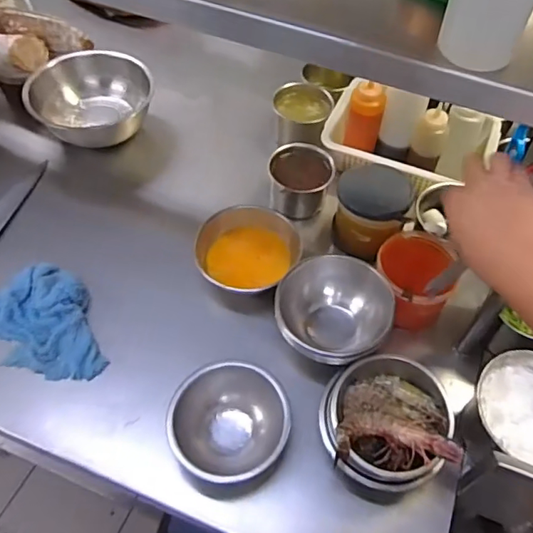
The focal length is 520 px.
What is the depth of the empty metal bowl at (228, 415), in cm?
69.8
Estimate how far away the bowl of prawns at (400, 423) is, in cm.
70.7
